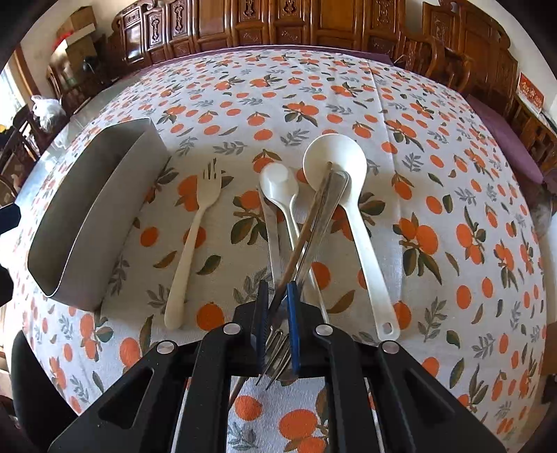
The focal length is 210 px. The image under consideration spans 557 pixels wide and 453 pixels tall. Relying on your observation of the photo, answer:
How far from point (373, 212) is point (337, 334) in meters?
0.13

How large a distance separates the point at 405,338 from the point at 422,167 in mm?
182

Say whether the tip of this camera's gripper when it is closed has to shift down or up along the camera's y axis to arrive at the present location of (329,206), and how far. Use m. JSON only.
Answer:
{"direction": "up", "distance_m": 0.059}

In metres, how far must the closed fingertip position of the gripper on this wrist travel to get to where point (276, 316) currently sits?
0.02

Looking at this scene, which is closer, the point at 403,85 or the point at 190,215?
the point at 190,215

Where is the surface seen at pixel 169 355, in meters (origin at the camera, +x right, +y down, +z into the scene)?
(-0.039, 0.043, 0.061)

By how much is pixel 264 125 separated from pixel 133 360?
0.28 metres

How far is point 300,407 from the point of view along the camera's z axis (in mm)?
107

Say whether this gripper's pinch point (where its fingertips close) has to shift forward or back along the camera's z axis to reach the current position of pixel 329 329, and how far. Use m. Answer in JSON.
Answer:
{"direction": "back", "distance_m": 0.049}

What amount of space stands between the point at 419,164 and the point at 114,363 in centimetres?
36.7

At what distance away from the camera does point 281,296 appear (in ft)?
0.43

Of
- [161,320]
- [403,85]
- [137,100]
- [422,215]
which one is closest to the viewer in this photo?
[161,320]

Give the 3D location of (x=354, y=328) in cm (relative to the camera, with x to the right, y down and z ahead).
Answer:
(5.3, 6.3, 13.0)

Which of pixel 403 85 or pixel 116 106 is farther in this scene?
pixel 116 106

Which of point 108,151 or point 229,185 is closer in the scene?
point 229,185

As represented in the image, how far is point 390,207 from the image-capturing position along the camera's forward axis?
17.2cm

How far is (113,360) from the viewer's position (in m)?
0.12

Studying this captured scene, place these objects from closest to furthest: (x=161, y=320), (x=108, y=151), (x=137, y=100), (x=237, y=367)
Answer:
(x=237, y=367) < (x=161, y=320) < (x=108, y=151) < (x=137, y=100)

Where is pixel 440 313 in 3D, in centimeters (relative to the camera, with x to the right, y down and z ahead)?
(13.0, 6.2, 12.6)

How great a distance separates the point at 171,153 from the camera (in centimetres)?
22.5

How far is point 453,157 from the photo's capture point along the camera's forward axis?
0.669ft

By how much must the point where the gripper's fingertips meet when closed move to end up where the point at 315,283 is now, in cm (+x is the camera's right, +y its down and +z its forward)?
(2.5, -0.3, 1.5)

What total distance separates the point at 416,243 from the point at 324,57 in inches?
19.01

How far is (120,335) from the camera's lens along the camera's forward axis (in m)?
0.13

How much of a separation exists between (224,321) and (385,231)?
14.3 centimetres

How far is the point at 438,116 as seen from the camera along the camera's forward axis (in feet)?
0.83

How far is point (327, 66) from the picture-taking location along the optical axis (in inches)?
13.32
